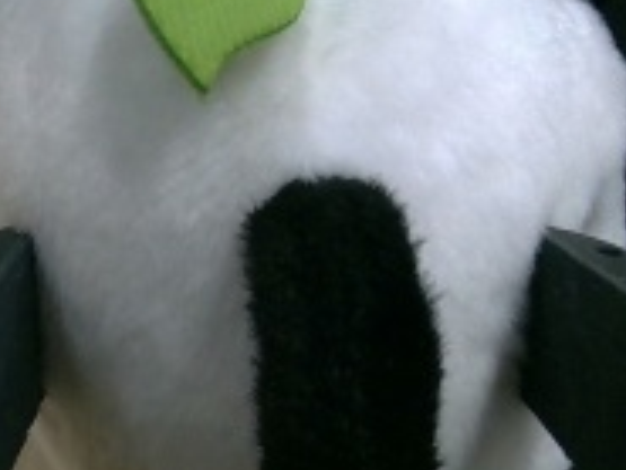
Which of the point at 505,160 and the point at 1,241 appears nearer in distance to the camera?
the point at 1,241

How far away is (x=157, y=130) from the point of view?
106 millimetres

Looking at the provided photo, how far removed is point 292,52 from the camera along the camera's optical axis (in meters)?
0.104

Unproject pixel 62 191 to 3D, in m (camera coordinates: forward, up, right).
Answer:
(0.108, 0.007, -0.038)

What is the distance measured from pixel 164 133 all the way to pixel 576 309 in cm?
5.9

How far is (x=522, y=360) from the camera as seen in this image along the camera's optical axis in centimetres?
9.9

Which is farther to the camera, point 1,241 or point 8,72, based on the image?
point 8,72

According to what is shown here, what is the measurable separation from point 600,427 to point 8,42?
0.347ft

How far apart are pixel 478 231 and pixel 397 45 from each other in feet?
0.095

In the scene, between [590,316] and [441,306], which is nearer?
[590,316]

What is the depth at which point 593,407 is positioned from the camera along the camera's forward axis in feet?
0.286

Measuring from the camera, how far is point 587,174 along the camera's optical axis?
4.80 inches

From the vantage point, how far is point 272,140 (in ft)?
0.334

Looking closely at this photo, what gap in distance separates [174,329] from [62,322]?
17 millimetres

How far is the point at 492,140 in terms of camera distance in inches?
4.39

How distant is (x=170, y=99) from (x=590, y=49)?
69mm

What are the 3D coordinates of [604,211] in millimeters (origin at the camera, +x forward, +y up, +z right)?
(125, 4, 46)

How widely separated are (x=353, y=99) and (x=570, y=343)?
42 mm

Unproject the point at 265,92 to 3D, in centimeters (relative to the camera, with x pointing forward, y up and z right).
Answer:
(10.3, 2.0, -0.7)

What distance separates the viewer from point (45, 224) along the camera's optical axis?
10.1 cm

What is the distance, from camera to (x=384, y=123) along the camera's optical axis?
105 mm
